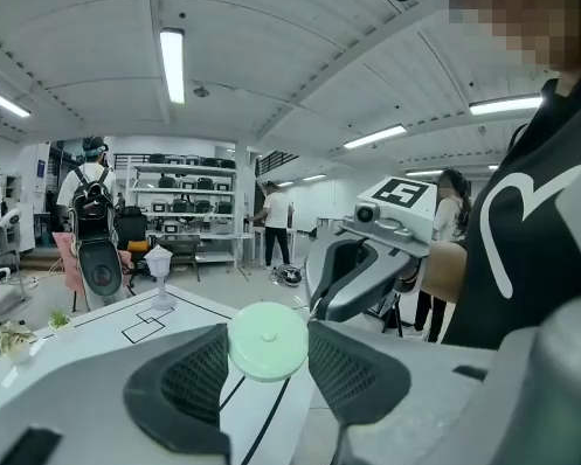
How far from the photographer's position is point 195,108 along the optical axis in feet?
8.058

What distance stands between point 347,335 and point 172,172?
152.81 inches

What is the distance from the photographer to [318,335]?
0.100m

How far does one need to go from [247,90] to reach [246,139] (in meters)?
1.658

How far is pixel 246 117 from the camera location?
116.88 inches

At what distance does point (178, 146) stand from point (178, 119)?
322.8 cm

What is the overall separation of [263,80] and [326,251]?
9.129 ft

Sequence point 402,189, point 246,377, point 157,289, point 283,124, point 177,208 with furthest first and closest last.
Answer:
point 283,124 → point 177,208 → point 157,289 → point 246,377 → point 402,189

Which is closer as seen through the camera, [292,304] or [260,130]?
[292,304]

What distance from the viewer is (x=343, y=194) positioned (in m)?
5.743

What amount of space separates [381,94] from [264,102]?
180.1cm

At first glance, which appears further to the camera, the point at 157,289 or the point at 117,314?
the point at 157,289

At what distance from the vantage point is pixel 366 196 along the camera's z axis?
0.724ft

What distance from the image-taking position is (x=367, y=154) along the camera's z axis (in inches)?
180.80

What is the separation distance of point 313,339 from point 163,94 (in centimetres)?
319.1

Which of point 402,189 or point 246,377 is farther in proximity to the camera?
point 246,377

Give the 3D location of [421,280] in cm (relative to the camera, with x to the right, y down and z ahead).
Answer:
(15.0, 5.3, 17.7)

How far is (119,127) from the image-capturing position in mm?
2265

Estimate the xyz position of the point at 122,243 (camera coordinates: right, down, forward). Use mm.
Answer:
(-2523, 157, 1960)

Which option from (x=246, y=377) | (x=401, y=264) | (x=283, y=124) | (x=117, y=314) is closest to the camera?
(x=401, y=264)

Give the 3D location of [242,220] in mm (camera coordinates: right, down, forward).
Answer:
(-997, -262, 3589)

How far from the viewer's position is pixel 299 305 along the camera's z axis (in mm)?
2126

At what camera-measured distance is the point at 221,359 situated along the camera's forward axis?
0.090m
